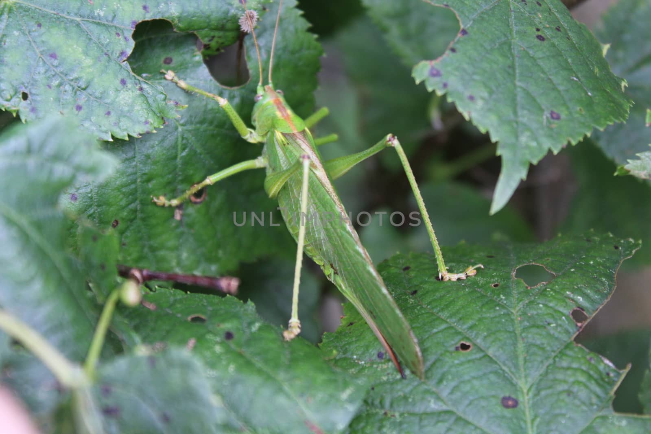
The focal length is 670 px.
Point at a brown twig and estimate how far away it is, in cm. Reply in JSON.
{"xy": [181, 278], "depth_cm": 10.7}
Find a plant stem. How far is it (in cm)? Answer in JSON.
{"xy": [100, 333], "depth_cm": 9.0}
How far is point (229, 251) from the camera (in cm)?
14.5
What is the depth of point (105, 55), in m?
0.123
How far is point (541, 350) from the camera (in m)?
0.112
